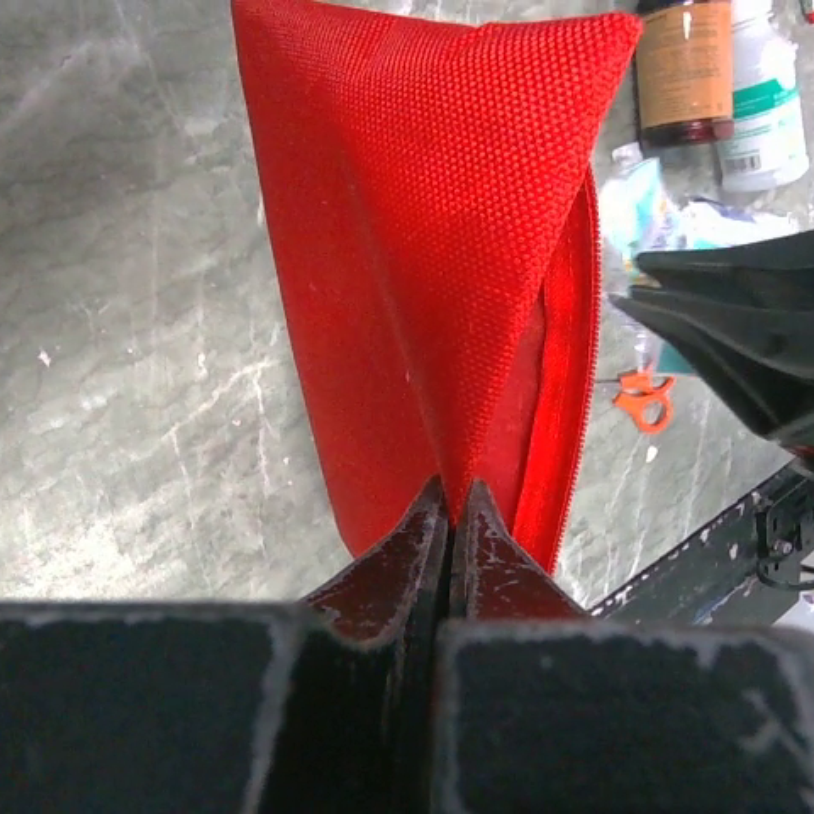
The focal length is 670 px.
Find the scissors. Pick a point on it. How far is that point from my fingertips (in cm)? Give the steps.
Where the fingertips would meet: pixel (494, 495), depth: about 14.9 cm
Scissors: pixel (638, 390), depth: about 37.6 cm
Forward = object depth - fingertip depth = 37.6 - 14.9 = 22.7 cm
Right of the fingertips: about 8.4 cm
Down from the fingertips: about -3.0 cm
Total distance = sqrt(forward^2 + right^2 + down^2) = sqrt(22.7^2 + 8.4^2 + (-3.0)^2) = 24.4 cm
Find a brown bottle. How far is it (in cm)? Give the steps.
Pixel: (684, 51)
Edge pixels: (636, 74), (731, 72)
Size in the image = sqrt((731 - 636)^2 + (74 - 72)^2) = 95 px
Actual size: about 4.4 cm
Distance from the camera = focal length * actual size / size in the image = 670 * 4.4 / 95 = 31.0 cm
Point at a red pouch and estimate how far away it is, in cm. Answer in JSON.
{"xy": [424, 148], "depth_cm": 10.5}
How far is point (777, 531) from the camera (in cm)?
48.8
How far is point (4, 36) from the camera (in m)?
0.188
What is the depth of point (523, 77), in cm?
9.8
